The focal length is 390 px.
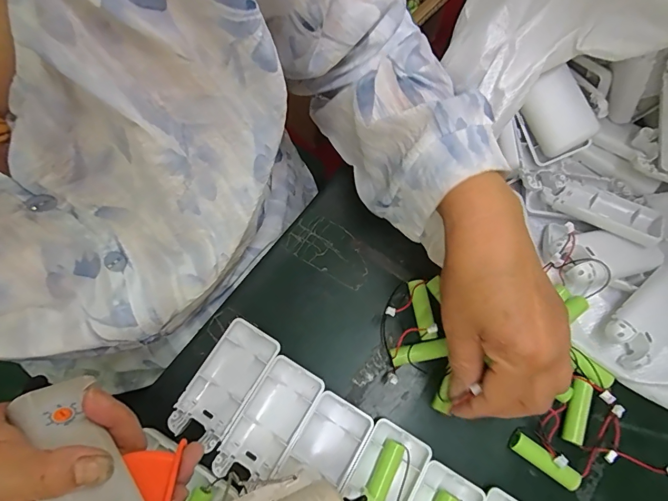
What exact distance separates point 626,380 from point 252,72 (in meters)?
0.34

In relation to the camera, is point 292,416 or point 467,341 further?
point 292,416

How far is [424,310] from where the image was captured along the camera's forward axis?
32.8 centimetres

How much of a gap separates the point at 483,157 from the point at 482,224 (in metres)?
0.05

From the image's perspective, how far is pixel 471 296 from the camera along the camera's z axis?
0.23 metres

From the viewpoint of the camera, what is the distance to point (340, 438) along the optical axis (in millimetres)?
303

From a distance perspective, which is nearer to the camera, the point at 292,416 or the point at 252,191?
the point at 252,191

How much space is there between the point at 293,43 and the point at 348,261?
0.18 meters

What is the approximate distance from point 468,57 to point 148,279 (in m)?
0.28

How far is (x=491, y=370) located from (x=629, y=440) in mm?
170

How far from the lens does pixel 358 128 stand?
29.6 cm

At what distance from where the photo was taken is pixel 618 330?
0.972 feet

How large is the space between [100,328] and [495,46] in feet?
1.12

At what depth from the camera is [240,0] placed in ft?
0.57

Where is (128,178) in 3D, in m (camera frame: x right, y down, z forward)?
(-0.114, -0.040, 0.217)

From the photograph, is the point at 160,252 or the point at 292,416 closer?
the point at 160,252

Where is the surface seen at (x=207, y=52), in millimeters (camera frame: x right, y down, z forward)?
(-65, -101, 201)

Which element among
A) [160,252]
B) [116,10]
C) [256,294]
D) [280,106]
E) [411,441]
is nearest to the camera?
[116,10]

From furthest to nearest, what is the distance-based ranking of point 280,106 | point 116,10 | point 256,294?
point 256,294
point 280,106
point 116,10

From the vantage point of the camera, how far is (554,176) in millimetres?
353

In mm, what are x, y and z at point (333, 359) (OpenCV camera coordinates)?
(0, 92, 331)

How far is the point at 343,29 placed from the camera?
0.848 feet

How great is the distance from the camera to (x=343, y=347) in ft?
1.10
